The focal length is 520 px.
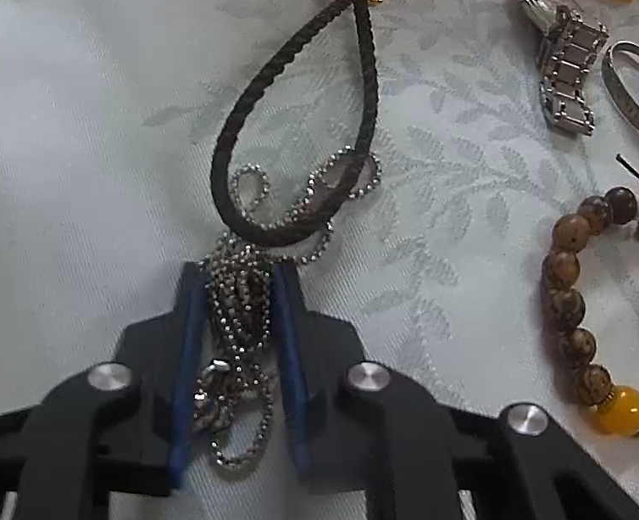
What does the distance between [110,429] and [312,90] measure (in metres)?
0.109

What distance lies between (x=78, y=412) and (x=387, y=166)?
0.333 feet

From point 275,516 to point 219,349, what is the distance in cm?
4.2

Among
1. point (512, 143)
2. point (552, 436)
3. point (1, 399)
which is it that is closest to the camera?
point (552, 436)

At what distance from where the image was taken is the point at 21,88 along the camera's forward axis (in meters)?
0.131

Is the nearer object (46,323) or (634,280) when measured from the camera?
(46,323)

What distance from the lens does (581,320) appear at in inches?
5.09

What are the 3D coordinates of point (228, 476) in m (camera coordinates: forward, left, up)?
(0.111, 0.019, -0.050)

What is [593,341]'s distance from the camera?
126 millimetres

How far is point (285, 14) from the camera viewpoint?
0.505 ft

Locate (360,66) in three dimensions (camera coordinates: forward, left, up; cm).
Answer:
(15.1, -1.4, 5.8)

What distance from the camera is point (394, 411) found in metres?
0.079

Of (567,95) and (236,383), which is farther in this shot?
(567,95)

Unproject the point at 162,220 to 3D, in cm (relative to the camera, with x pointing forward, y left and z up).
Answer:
(12.7, 3.9, 1.0)

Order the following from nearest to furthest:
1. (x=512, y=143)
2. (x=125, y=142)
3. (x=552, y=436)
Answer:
(x=552, y=436)
(x=125, y=142)
(x=512, y=143)

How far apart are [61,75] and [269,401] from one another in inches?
4.36

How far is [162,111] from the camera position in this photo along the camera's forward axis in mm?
136

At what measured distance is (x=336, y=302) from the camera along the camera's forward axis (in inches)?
5.03

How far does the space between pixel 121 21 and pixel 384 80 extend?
0.086 metres

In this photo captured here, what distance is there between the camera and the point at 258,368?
0.391 feet

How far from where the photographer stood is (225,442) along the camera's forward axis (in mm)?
113

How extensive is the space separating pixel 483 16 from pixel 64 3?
0.490ft

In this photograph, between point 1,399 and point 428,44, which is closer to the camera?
point 1,399
